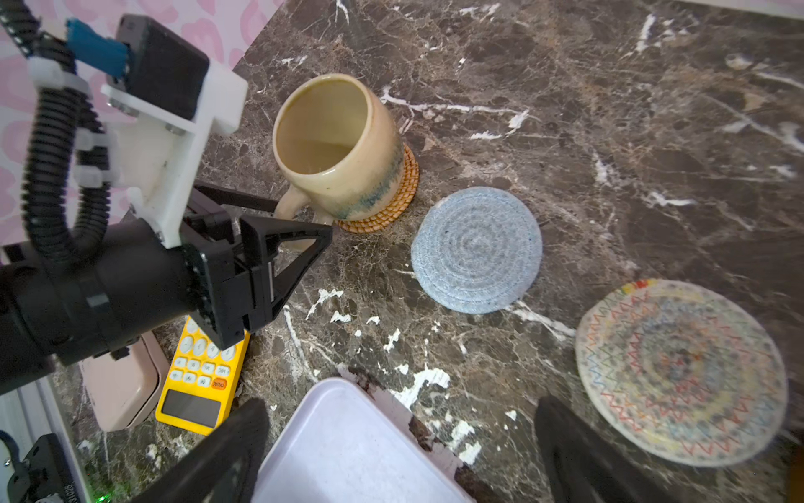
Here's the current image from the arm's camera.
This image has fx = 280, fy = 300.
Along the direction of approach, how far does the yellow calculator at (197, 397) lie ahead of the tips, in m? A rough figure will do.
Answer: Roughly 0.13 metres.
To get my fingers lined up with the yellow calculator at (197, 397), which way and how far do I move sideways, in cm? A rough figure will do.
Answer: Left by 19 centimetres.
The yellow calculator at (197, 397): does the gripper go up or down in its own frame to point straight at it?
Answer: Down.
